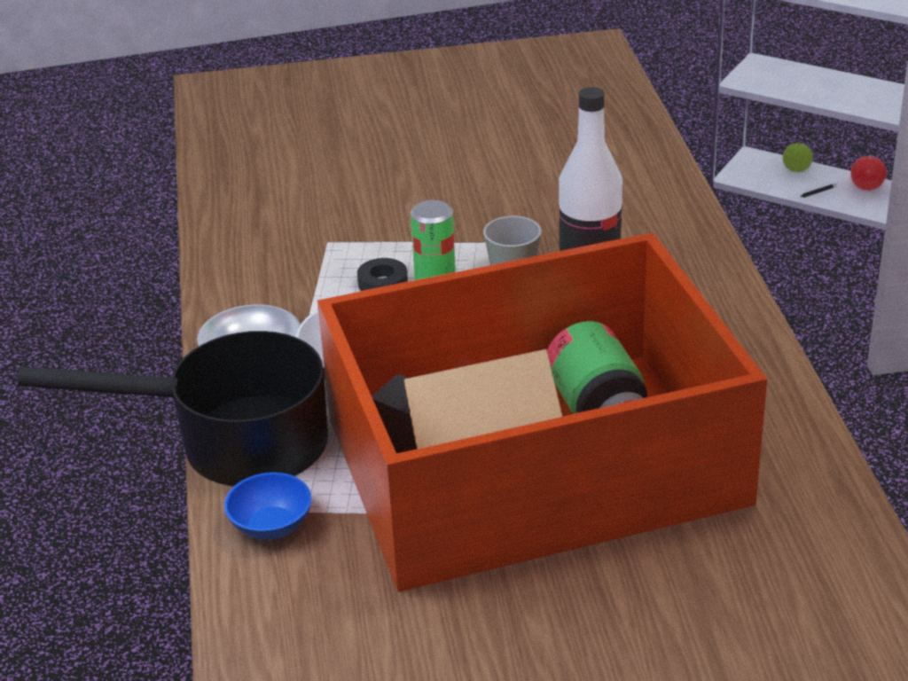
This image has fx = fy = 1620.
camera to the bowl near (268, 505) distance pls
1.77 m.

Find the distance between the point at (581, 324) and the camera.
1.87 m.

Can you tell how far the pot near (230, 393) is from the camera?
1.92 m.

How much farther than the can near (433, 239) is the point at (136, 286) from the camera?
1.57 m.

